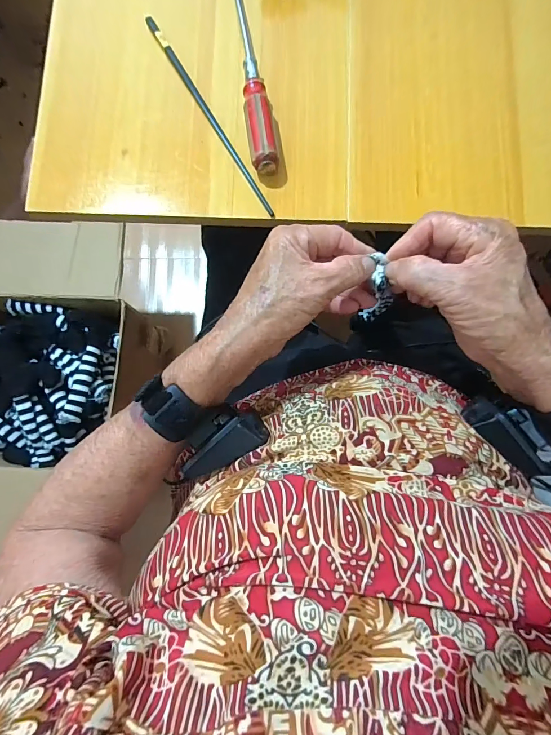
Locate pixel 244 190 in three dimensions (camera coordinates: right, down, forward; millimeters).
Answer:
(-29, -164, 330)

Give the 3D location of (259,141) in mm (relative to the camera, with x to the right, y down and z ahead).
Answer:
(-14, -197, 310)

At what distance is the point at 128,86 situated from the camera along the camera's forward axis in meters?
0.345

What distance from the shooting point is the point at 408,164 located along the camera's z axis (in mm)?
330

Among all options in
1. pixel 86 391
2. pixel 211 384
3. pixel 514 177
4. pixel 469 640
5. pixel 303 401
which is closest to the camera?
pixel 469 640

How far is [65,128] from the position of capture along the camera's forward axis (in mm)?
336

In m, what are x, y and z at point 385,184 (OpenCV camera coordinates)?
(0.101, -0.169, 0.328)

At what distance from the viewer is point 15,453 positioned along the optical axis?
0.597 meters

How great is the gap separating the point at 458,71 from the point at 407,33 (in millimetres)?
63

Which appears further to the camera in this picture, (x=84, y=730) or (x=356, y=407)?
(x=356, y=407)

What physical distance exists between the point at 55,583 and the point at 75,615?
1.55 inches

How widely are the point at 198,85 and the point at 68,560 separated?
0.415 m

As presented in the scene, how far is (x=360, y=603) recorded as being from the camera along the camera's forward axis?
0.162 meters

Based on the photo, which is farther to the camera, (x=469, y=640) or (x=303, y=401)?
(x=303, y=401)

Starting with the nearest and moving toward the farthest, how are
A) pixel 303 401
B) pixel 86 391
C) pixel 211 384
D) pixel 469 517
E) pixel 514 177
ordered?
pixel 469 517
pixel 211 384
pixel 303 401
pixel 514 177
pixel 86 391

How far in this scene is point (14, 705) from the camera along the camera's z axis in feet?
0.500

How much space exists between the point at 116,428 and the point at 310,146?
0.993 ft

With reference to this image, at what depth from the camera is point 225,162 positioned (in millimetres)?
334

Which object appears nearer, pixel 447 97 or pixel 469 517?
pixel 469 517

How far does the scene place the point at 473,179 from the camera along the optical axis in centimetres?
32.8

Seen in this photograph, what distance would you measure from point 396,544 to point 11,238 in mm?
724

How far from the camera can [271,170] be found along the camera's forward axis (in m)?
0.318

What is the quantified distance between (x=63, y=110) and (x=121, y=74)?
0.067m
